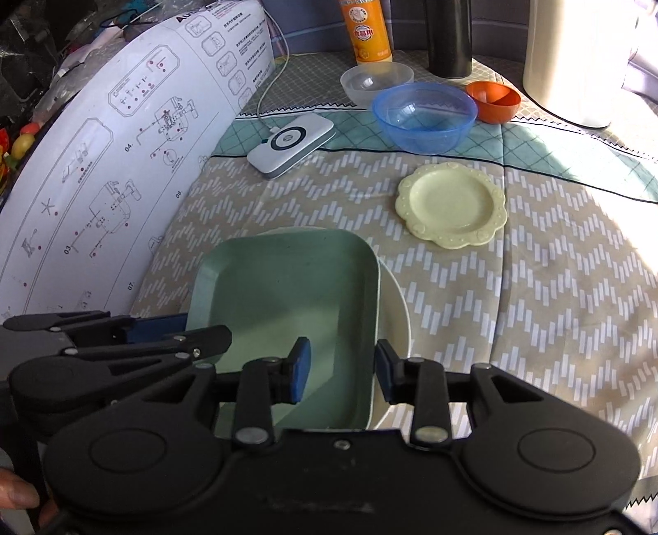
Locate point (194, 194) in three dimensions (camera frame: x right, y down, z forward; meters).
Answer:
(-0.184, -0.097, 0.346)

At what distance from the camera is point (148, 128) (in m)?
0.291

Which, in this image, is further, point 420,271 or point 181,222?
point 181,222

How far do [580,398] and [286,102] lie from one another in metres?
0.485

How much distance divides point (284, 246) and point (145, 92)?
11.62 inches

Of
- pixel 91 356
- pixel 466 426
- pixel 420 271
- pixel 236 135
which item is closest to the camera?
pixel 91 356

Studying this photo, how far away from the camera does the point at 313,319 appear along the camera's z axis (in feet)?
0.575

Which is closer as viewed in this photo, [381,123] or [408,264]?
[408,264]

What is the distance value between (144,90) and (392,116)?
0.302 m

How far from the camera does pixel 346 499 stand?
0.040 meters

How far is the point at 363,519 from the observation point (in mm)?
36

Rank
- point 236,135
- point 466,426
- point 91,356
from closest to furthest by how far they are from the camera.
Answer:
point 91,356 → point 466,426 → point 236,135

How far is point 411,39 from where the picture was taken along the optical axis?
39.7cm

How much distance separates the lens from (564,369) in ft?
0.546

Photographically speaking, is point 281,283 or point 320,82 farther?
point 320,82

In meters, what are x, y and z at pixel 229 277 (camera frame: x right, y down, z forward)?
(-0.081, 0.004, 0.213)

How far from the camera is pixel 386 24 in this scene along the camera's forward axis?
0.385 m

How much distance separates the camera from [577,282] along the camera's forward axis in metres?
0.193

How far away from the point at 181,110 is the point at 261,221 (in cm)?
21.3

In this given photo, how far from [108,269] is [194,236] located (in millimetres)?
122

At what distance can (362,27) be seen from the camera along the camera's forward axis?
322mm

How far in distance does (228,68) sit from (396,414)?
487mm

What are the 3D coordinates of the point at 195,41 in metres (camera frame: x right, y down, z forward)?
(-0.202, -0.319, 0.299)
